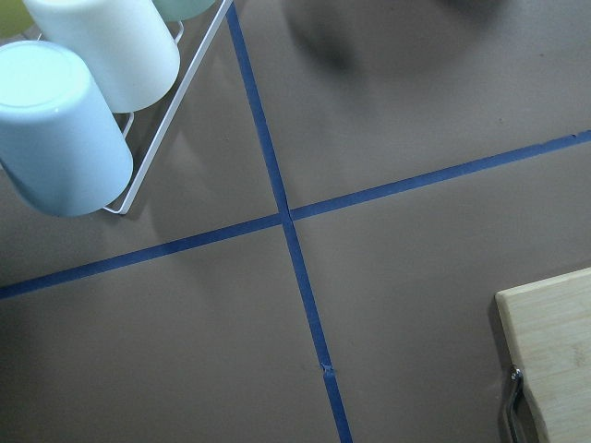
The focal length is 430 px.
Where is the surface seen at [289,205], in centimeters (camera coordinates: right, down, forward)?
(-0.6, -1.6, 36.8)

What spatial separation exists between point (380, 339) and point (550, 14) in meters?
0.326

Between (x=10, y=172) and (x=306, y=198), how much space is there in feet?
0.697

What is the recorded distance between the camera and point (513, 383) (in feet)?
1.176

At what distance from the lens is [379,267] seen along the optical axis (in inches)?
14.41

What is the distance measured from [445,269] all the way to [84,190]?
283mm

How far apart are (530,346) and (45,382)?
1.319 ft

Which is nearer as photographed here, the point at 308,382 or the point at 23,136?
the point at 23,136

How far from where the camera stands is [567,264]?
1.209ft

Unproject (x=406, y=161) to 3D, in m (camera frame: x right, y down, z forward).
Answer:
(0.096, -0.054, 0.372)

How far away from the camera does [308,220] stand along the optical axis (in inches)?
14.47

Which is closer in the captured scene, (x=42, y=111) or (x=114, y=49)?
(x=42, y=111)

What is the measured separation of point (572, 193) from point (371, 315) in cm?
20.5

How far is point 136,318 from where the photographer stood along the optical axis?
0.359 m

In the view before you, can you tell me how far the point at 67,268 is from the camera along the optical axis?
14.22 inches

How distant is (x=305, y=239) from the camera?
367 mm

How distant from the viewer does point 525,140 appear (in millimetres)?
375

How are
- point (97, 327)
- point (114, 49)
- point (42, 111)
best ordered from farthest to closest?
1. point (97, 327)
2. point (114, 49)
3. point (42, 111)

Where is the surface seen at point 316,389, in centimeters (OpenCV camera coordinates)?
(1.7, 13.8, 35.9)

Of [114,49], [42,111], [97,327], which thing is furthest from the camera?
[97,327]

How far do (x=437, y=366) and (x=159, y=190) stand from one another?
0.279 m

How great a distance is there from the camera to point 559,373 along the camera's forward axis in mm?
352
